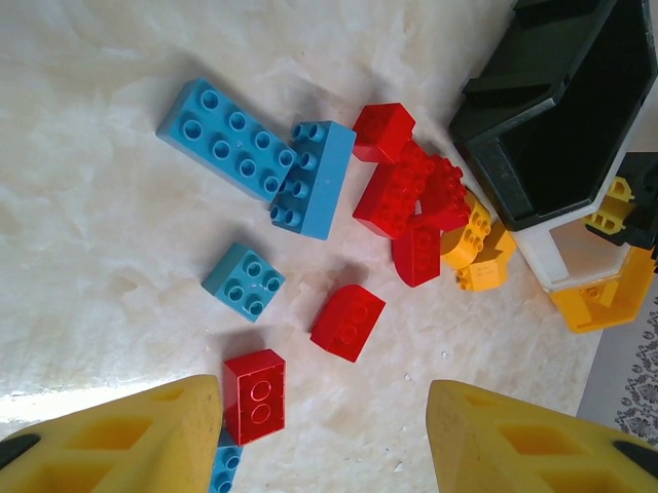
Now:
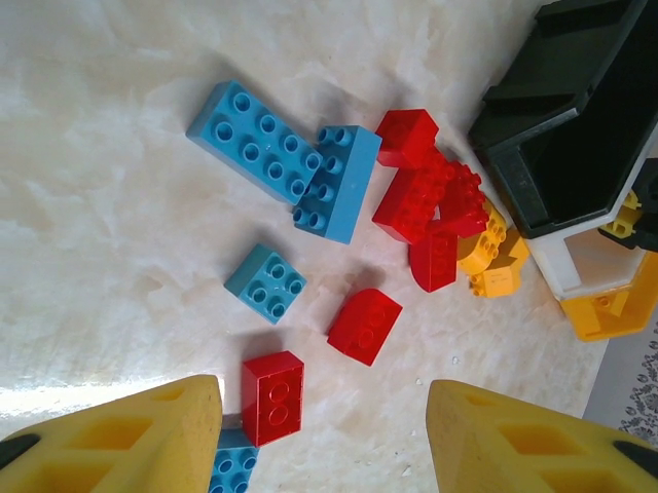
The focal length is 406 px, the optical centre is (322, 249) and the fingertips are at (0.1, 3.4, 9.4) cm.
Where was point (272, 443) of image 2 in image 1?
[256, 442]
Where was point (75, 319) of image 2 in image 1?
[48, 322]
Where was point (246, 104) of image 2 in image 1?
[214, 101]
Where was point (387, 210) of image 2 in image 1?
[367, 205]
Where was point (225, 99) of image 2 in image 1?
[193, 96]
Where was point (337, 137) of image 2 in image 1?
[311, 132]
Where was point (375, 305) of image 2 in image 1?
[358, 301]
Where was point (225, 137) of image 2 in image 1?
[194, 135]
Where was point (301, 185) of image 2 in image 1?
[275, 182]
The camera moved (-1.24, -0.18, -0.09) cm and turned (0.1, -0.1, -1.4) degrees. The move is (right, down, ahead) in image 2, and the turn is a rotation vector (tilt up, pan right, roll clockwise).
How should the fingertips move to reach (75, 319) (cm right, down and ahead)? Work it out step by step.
Match in image 1: (48, 322)
Lens distortion: small
With the camera's turn undone = (48, 322) rotated by (-0.1, 0.1, 1.4) degrees = (47, 316)
Parallax in x = 47 − 75 = -28 px
Pixels from centre = 47 − 322 = -275 px
Depth = (focal length × move right − pixels from centre × move ahead) ÷ parallax = (406 × (-1.24) − (-275) × (-0.09)) ÷ (-28) = (-503.44 − 24.75) ÷ (-28) = -528.19 ÷ (-28) = 18.9 cm
Right of the camera = (x − centre x) × depth ÷ focal length = (75 − 322) × 18.9 ÷ 406 = -11.5 cm
Down from the camera = (y − centre y) × depth ÷ focal length = (319 − 249) × 18.9 ÷ 406 = 3.3 cm
Offset = (right, down, depth) − fingertips = (-11.5, 3.3, 18.9) − (0.1, 3.4, 9.4) = (-11.6, -0.1, 9.5) cm
Between the fingers? no
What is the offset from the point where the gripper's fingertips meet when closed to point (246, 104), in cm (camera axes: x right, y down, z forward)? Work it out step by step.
Match in image 1: (214, 101)
Lens distortion: small
With the camera's turn undone = (214, 101) rotated by (-0.1, 0.1, 1.4) degrees = (218, 99)
Parallax in x = 218 − 246 = -28 px
Pixels from centre = 218 − 322 = -104 px
Depth = (focal length × move right − pixels from centre × move ahead) ÷ parallax = (406 × (-1.24) − (-104) × (-0.09)) ÷ (-28) = (-503.44 − 9.36) ÷ (-28) = -512.8 ÷ (-28) = 18.3 cm
Right of the camera = (x − centre x) × depth ÷ focal length = (246 − 322) × 18.3 ÷ 406 = -3.4 cm
Down from the camera = (y − centre y) × depth ÷ focal length = (104 − 249) × 18.3 ÷ 406 = -6.5 cm
Offset = (right, down, depth) − fingertips = (-3.4, -6.5, 18.3) − (0.1, 3.4, 9.4) = (-3.5, -9.9, 8.9) cm
Between the fingers? no
